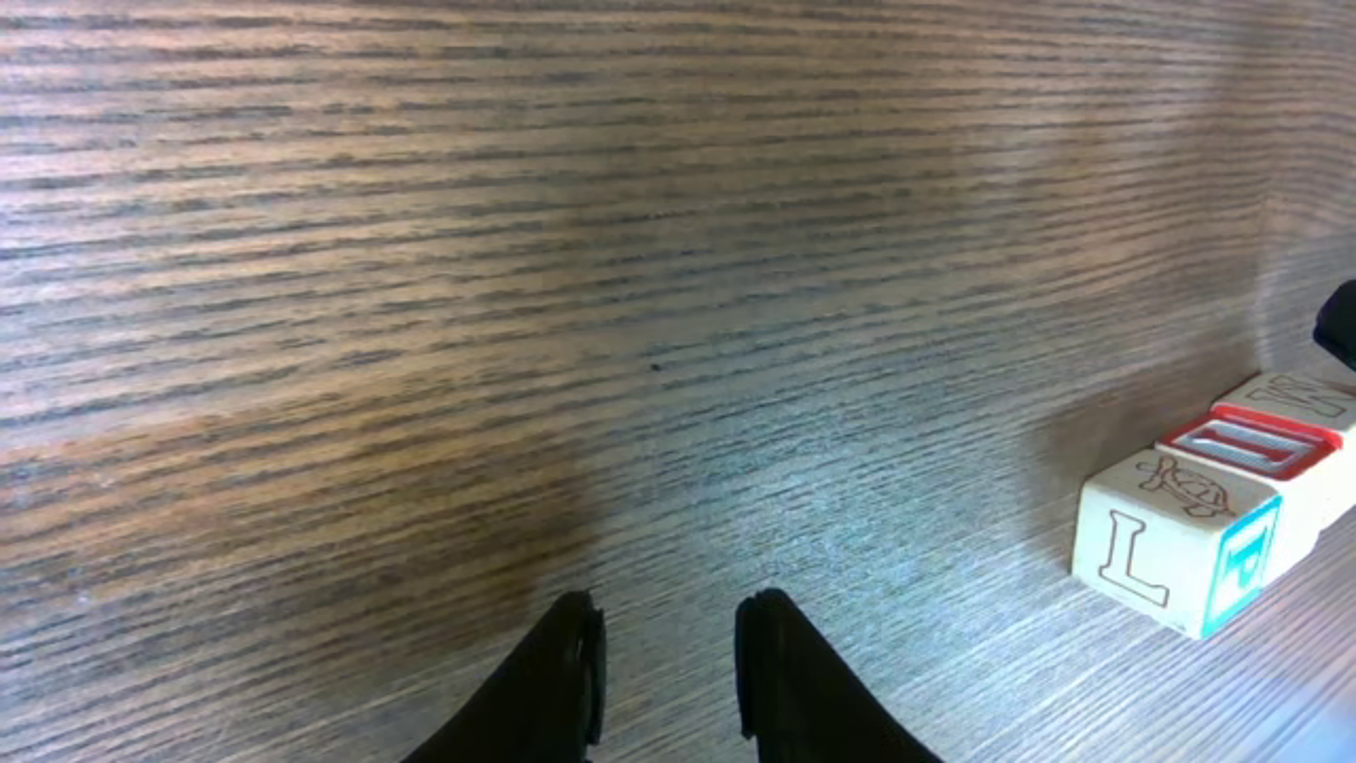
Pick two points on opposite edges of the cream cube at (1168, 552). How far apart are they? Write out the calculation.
Real size ≈ 3.8 cm
Opposite edges: (1150, 613), (1195, 465)
Apparent size = √((1195 - 1150)² + (613 - 465)²) = 155 px
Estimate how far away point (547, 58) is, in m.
0.083
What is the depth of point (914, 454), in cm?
13.6
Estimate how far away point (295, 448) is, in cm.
8.0
